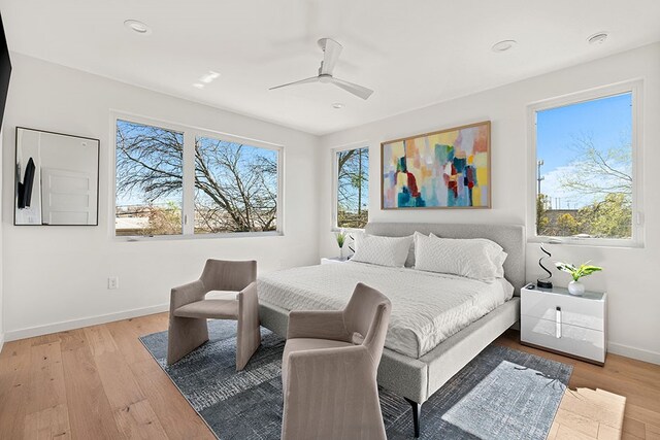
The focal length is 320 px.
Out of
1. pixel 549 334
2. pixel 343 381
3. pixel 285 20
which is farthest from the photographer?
pixel 549 334

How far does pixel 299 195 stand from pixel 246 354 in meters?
3.20

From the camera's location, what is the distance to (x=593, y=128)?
9.70 feet

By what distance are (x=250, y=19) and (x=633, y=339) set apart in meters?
4.03

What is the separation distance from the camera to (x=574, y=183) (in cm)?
305

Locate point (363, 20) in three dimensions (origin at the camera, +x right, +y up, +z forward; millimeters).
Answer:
(244, 1455, 2301)

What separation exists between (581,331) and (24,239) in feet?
16.2

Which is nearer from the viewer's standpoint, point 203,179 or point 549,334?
point 549,334

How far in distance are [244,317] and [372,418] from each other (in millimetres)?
1282

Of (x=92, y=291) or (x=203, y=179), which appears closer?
(x=92, y=291)

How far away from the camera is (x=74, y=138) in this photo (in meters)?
3.15

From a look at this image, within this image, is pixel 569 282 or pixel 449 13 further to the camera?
pixel 569 282

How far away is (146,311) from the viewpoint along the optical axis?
3656 mm

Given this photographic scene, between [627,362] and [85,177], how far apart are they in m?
5.23

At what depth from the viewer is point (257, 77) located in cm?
327

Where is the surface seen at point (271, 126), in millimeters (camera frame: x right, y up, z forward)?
(-894, 1440, 4855)

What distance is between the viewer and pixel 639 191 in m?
2.67

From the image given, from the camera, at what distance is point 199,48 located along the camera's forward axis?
272 cm

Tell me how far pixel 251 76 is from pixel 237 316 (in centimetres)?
236

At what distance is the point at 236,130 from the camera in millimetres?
4430

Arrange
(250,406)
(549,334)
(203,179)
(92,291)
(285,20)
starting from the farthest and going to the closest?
(203,179) → (92,291) → (549,334) → (285,20) → (250,406)

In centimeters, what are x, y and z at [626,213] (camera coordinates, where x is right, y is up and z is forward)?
(259, 5, 276)

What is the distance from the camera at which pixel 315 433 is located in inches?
56.9
